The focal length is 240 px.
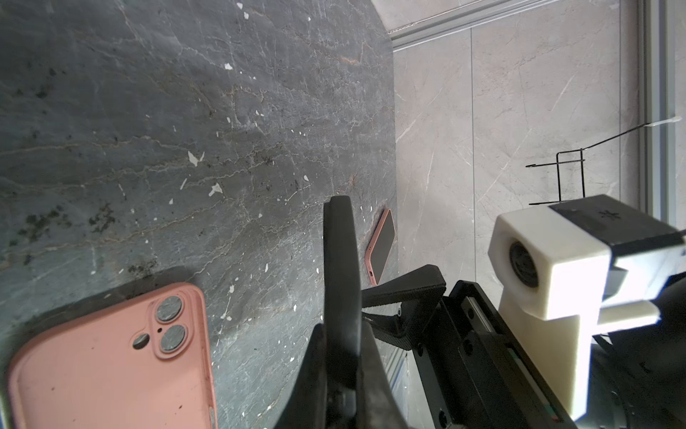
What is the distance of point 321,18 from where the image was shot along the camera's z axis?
307 mm

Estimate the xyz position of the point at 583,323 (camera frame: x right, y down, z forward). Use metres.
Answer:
(0.092, 0.042, 0.091)

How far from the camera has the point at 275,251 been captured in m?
0.227

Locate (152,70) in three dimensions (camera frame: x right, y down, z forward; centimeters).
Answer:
(-11.1, -7.4, 14.1)

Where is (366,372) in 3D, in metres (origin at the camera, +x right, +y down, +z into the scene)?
(0.007, 0.044, 0.068)

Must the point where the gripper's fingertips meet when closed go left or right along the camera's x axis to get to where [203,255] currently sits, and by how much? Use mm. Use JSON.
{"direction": "left", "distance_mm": 96}

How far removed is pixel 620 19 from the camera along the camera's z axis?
0.463 meters

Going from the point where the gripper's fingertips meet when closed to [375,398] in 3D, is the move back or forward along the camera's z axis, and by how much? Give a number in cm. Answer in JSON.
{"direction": "back", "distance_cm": 3.5}

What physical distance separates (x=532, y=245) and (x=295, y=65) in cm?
26.0

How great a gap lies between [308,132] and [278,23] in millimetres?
100

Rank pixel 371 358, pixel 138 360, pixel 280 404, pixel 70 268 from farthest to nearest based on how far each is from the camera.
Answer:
pixel 280 404 > pixel 138 360 > pixel 70 268 > pixel 371 358

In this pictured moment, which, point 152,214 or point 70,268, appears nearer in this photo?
point 70,268

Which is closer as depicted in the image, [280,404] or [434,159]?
[280,404]

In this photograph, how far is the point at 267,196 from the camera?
0.722 ft

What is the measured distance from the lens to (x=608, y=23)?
47.0cm

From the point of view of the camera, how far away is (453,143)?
0.613 m

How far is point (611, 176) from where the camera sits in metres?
0.478

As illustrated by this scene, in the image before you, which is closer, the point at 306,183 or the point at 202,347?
the point at 202,347

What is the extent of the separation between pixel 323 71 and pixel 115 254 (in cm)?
27.8

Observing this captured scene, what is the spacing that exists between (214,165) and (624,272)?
0.713 feet

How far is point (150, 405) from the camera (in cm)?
13.6

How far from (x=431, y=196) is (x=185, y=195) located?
59.4 cm

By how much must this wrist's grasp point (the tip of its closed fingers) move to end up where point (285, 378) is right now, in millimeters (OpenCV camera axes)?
(-56, 109, 142)

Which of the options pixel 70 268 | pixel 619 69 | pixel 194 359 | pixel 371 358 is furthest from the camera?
pixel 619 69

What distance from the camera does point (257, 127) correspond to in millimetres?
210

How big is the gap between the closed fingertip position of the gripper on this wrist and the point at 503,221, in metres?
0.084

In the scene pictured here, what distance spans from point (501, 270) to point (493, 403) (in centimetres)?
5.4
